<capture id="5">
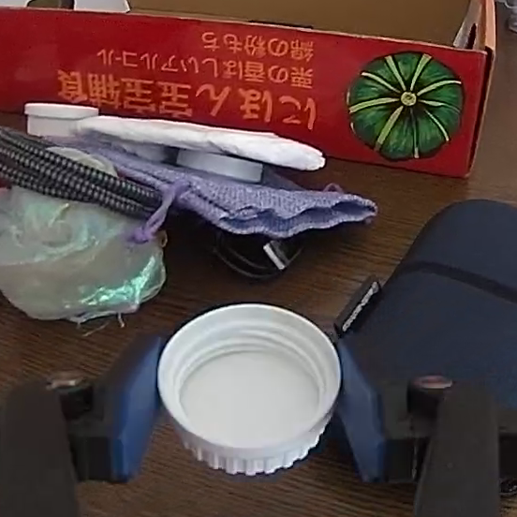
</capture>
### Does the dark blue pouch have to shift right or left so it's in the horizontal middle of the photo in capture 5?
left

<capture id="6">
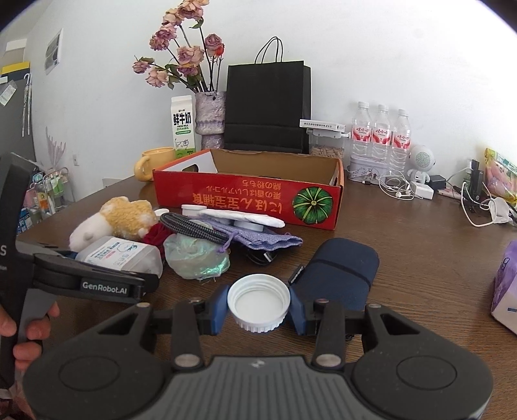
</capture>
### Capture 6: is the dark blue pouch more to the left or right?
right

